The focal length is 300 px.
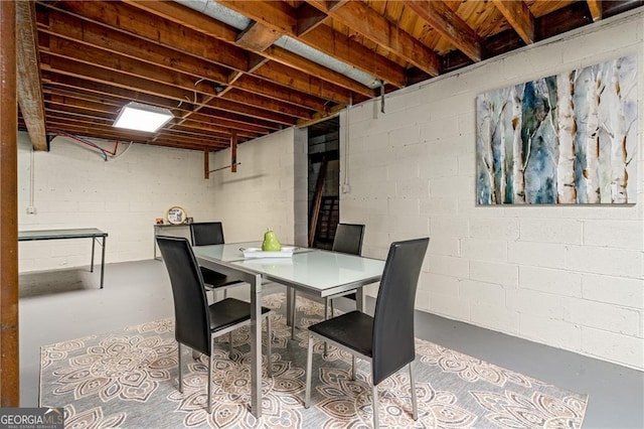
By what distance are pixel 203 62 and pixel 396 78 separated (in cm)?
194

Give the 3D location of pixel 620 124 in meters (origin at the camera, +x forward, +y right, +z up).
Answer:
(2.07, 2.03, 0.61)

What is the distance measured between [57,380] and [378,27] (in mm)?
3300

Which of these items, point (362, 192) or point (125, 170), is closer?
point (362, 192)

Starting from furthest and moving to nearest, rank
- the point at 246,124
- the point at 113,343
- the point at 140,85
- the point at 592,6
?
the point at 246,124 > the point at 140,85 > the point at 113,343 > the point at 592,6

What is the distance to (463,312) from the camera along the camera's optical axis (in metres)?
2.91

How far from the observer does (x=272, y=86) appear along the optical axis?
11.6 feet

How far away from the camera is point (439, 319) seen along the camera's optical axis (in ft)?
9.86

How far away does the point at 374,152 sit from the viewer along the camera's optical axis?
3605 mm

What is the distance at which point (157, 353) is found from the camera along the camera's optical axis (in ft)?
7.65

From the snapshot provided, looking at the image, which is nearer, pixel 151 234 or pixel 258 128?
pixel 258 128

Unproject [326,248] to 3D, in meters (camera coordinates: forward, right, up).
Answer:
(5.29, 0.08, -0.59)

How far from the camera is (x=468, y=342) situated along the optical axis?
2506 mm

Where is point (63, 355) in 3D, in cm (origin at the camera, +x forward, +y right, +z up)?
(229, -194, -106)

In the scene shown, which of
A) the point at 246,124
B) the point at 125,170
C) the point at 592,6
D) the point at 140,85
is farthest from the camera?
the point at 125,170

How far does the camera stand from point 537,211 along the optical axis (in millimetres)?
2445

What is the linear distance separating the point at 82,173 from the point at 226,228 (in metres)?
2.72

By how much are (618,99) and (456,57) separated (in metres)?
1.30

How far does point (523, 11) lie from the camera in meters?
2.21

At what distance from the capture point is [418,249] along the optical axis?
148cm

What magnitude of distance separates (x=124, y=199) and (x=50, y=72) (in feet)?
11.0

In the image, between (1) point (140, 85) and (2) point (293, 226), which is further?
(2) point (293, 226)

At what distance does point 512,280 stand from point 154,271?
5105 millimetres
